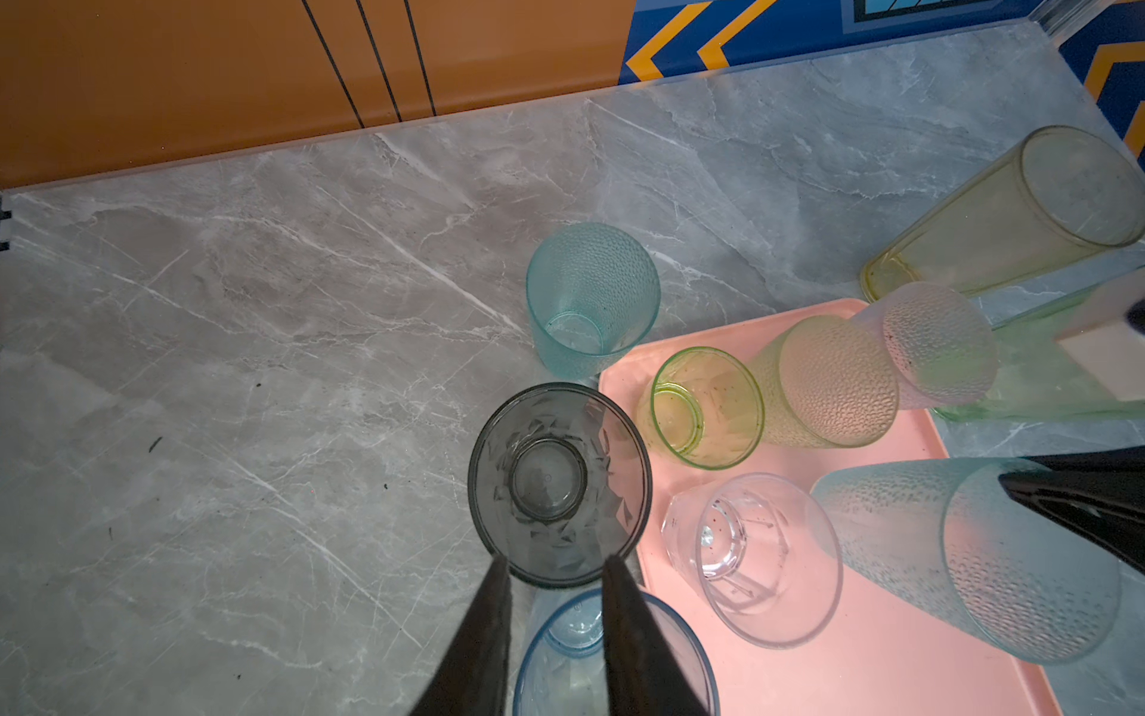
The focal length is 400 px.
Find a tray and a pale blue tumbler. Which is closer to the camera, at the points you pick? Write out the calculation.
Tray: pixel (888, 660), depth: about 29.5 cm
Pale blue tumbler: pixel (936, 535), depth: about 18.5 cm
Comparison: 18.5 < 29.5
Closer: pale blue tumbler
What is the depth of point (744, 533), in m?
0.300
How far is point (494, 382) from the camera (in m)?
0.329
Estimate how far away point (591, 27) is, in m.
0.381
